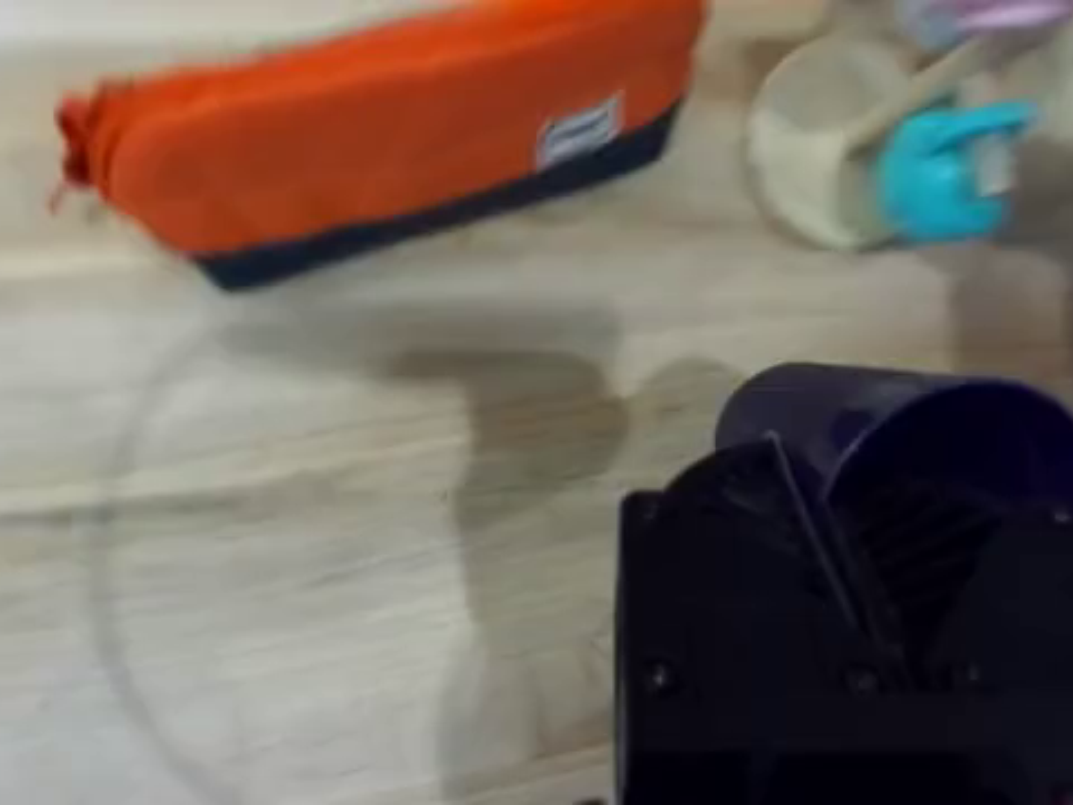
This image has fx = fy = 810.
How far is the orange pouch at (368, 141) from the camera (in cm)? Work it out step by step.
Real size: about 22.5 cm
Edges: (108, 201), (690, 69)
Apparent size = sqrt((690 - 108)^2 + (201 - 69)^2) = 597 px
Depth = focal length * real size / apparent size = 810 * 22.5 / 597 = 30.5 cm
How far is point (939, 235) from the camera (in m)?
0.343
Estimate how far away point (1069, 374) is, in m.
0.432
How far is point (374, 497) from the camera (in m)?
0.350
